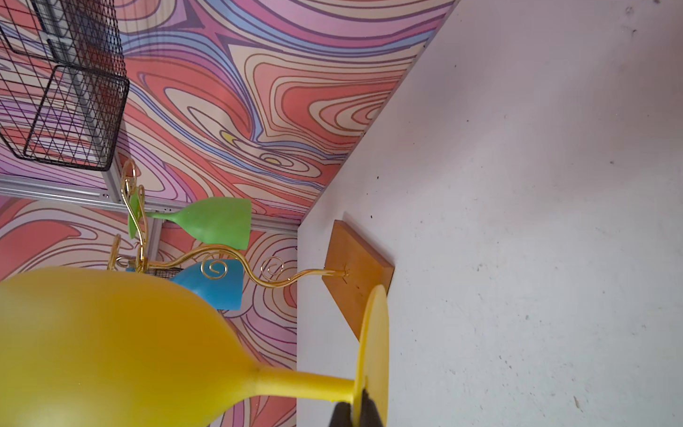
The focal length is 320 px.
Operator: What's the z-distance of the spot at pixel (27, 177) from the camera, in cm? Leave out the unit.
Robot: 75.0
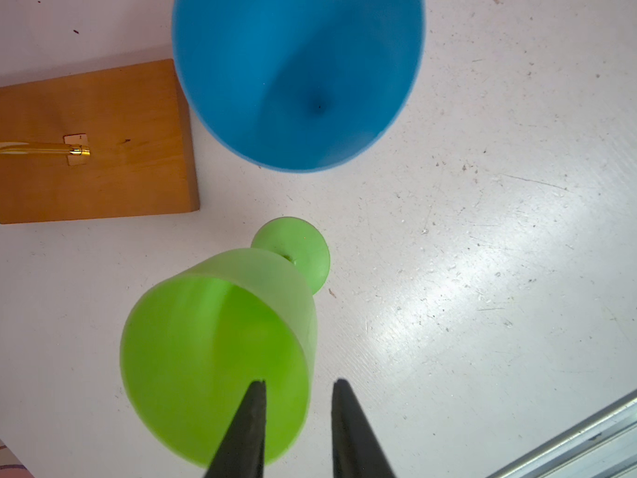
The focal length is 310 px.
Operator: What's the z-distance of the spot at pixel (65, 307) from the camera, in cm? Leave out the unit.
Robot: 32.6
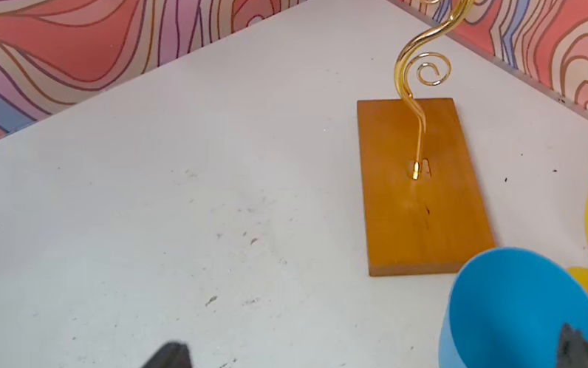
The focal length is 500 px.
Operator: What's the z-distance of the spot at pixel (134, 58) from the camera, in cm? Leave out the unit.
Robot: 73.9
